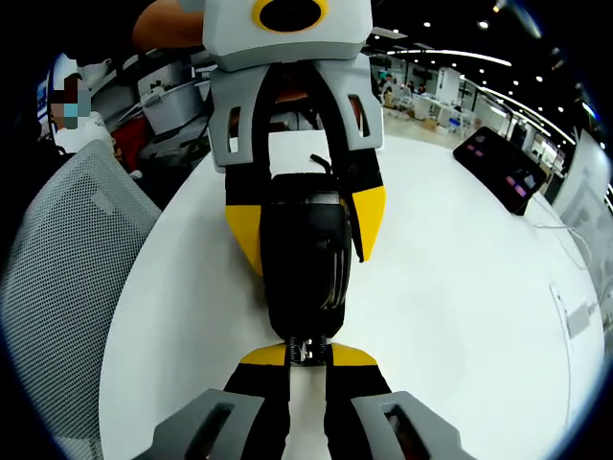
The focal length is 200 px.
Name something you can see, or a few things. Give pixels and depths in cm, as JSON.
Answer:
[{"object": "blade hook", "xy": [305, 349], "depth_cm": 11.3}]

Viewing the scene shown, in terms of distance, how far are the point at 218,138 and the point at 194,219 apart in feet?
0.537

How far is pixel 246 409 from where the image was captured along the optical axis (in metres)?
0.045

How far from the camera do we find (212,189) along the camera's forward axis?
26.9 cm

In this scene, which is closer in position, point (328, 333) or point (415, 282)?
point (328, 333)

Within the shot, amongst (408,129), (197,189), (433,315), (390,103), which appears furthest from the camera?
(390,103)

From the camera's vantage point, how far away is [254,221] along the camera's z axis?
0.109m

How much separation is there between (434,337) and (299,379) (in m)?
0.108

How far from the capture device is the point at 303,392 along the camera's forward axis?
108mm

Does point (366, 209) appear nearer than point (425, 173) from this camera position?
Yes

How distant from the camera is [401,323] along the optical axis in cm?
13.8

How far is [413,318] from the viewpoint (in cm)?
13.9

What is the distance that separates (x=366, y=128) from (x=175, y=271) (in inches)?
8.02

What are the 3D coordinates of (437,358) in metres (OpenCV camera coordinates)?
(0.098, 0.088, 0.114)

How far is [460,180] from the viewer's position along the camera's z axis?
293mm

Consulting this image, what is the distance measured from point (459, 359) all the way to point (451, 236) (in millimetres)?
142

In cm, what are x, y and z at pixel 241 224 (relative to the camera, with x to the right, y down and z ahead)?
(-3.8, -1.1, 10.9)

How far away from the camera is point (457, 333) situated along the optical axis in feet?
0.410
